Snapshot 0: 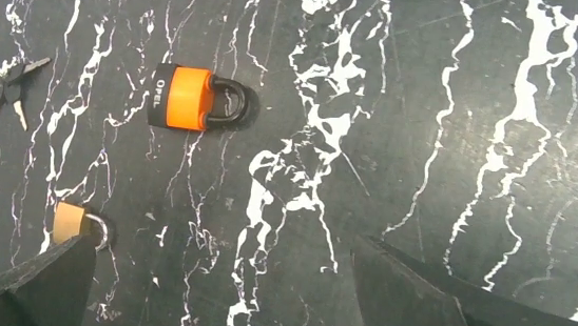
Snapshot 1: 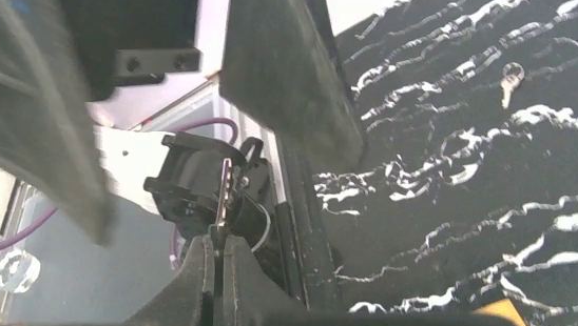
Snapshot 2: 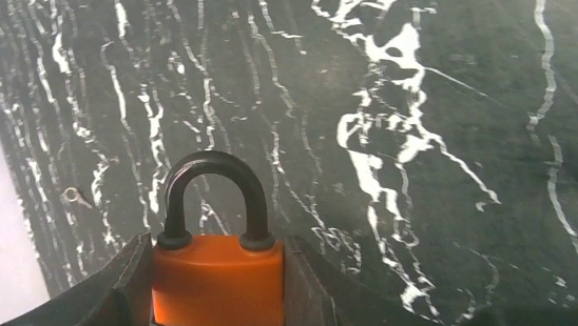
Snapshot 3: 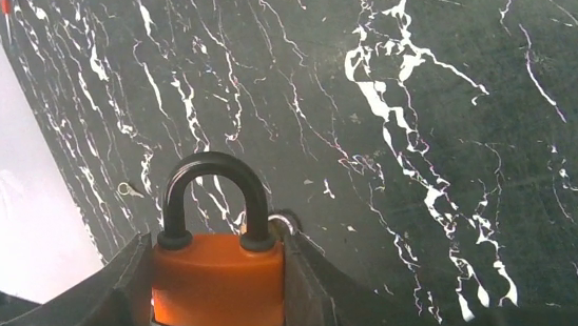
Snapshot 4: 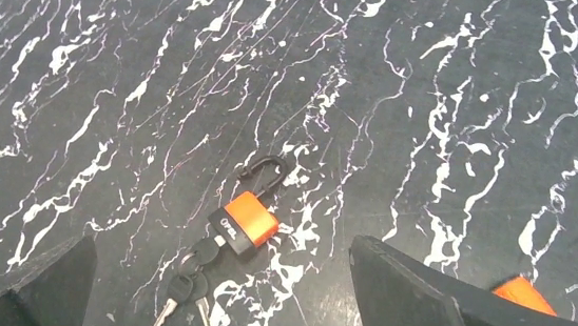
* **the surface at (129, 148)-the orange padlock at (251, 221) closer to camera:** The orange padlock at (251, 221)
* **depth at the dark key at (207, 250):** 36 centimeters
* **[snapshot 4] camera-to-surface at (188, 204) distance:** 40 centimeters
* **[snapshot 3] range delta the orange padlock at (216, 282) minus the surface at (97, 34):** -37 centimeters
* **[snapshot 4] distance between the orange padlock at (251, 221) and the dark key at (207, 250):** 4 centimeters
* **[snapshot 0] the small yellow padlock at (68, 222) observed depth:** 36 centimeters
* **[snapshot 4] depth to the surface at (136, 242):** 39 centimeters
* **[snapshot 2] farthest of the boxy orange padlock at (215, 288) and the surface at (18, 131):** The surface at (18, 131)
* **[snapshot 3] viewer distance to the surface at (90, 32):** 51 centimeters
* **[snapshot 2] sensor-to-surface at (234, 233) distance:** 35 centimeters
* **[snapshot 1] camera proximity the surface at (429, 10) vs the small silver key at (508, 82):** The small silver key at (508, 82)
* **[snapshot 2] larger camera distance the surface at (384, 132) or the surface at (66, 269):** The surface at (66, 269)
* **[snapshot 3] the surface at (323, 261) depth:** 12 centimeters
